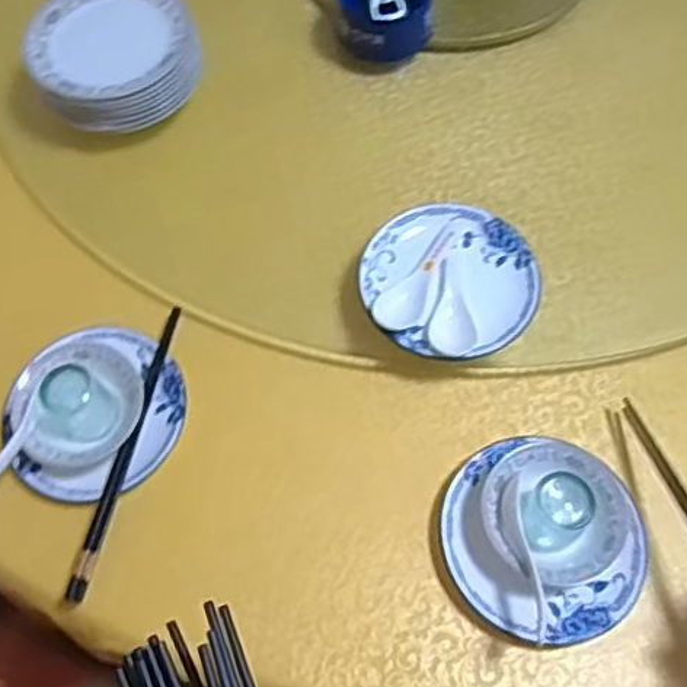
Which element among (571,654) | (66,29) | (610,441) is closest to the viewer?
(571,654)

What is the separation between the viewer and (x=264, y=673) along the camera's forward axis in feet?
2.109

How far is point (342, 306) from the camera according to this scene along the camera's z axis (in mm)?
768

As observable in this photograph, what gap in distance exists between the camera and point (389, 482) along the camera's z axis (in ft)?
2.291

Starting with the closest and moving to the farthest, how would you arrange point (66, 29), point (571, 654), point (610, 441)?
point (571, 654), point (610, 441), point (66, 29)

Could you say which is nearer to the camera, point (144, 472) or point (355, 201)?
point (144, 472)

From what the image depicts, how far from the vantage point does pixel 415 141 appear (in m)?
0.843

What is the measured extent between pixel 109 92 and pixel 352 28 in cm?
26.2

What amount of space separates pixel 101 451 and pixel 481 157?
47.3cm

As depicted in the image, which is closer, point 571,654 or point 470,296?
point 571,654

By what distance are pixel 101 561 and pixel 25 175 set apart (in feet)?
1.381

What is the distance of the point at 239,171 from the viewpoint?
86.3 centimetres

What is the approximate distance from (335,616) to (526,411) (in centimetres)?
23.7

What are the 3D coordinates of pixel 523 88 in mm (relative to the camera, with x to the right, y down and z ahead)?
(198, -283, 885)

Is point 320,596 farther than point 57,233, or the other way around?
point 57,233

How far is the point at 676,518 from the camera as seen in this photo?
26.55 inches

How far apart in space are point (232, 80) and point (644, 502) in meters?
0.616

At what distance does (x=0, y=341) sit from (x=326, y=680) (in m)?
0.428

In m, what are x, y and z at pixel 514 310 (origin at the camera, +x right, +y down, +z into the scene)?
(0.149, -0.030, 0.713)

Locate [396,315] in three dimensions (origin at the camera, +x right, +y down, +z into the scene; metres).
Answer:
(0.046, -0.026, 0.709)

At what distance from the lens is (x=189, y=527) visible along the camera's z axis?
67.2 cm

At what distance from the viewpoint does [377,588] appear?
2.186 ft

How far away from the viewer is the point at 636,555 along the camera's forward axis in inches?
25.95
